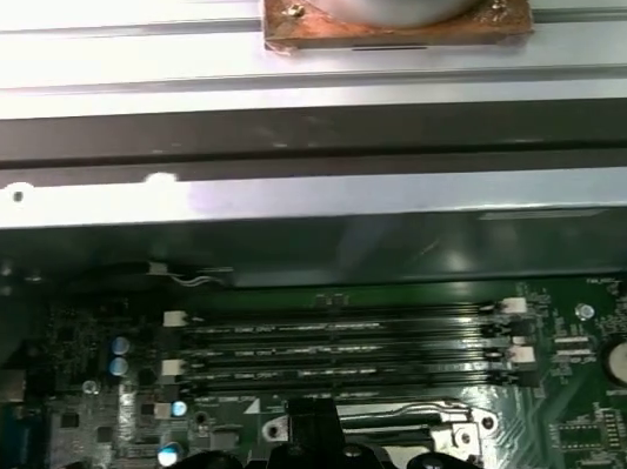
- Is it the surface at [66, 459] or the surface at [225, 245] that's farther from the camera?
- The surface at [66, 459].
- I want to know how far the surface at [14, 430] is from the surface at [66, 459].
- 2.5 cm.
- What depth does the camera see the surface at [432, 5] at?
- 26.0 cm.
- Can you tell how far the surface at [594, 461] is from the camera?
- 20.8 cm.
